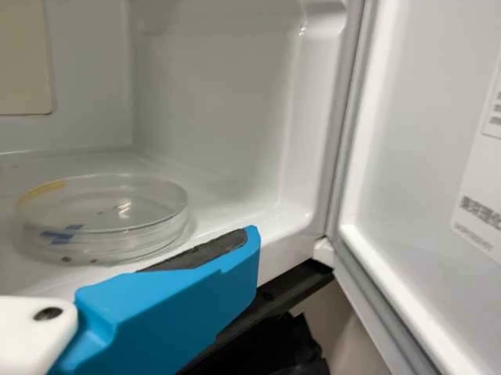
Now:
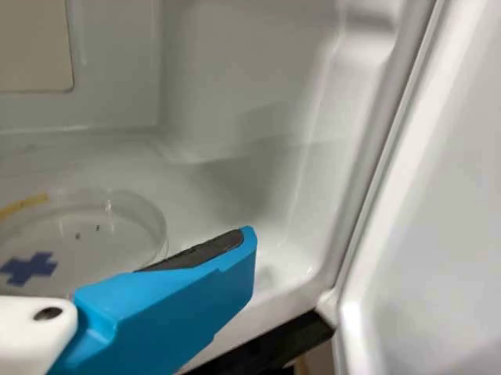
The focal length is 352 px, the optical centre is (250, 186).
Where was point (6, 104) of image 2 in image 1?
out of view
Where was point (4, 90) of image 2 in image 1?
out of view
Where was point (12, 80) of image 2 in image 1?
out of view
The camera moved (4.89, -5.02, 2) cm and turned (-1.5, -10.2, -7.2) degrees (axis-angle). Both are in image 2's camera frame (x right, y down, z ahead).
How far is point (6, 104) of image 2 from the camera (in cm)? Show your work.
Same point in image 1: out of view, so can't triangulate
Depth by eye ≈ 28.6 cm
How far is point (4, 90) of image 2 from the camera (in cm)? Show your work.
Same point in image 1: out of view, so can't triangulate
Depth by eye ≈ 28.0 cm
